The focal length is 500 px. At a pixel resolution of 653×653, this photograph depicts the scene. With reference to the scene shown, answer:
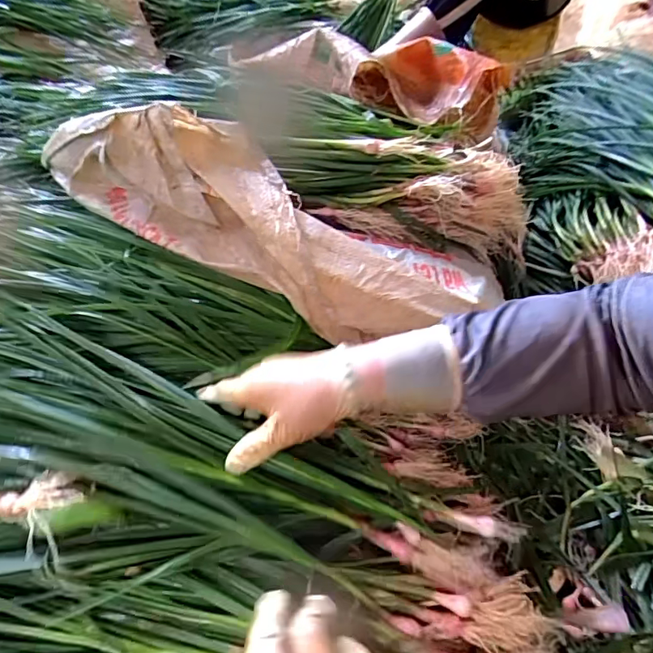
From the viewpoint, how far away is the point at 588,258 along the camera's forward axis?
2.289 ft

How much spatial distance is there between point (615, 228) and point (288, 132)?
47.6 centimetres

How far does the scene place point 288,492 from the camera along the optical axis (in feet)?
1.314

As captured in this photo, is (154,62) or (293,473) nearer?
(293,473)

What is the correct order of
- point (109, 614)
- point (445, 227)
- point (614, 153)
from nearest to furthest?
point (109, 614)
point (445, 227)
point (614, 153)

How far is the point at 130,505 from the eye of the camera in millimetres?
362

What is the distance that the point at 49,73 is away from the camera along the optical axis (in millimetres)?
1214

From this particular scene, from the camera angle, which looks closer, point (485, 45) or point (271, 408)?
point (271, 408)

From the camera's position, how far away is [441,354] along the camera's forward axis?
0.349 m

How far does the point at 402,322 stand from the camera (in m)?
0.443

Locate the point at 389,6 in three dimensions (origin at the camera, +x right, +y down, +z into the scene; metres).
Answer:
(0.197, -1.003, 1.566)

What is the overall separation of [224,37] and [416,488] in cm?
150.0

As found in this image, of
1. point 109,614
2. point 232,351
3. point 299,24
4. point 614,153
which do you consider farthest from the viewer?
point 299,24

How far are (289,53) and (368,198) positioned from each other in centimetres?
40.7

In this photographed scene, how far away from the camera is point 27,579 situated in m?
0.350

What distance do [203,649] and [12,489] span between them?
0.574 feet

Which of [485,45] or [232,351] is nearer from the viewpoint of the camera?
[232,351]

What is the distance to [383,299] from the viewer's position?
0.437 metres

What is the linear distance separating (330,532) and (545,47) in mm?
1811

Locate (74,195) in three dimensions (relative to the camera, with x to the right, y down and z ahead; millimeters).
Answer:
(-258, -134, 513)

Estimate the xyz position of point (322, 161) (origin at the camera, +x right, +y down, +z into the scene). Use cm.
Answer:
(-0.5, -18.6, 56.4)

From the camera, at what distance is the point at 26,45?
48.37 inches

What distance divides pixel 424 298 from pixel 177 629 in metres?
0.323
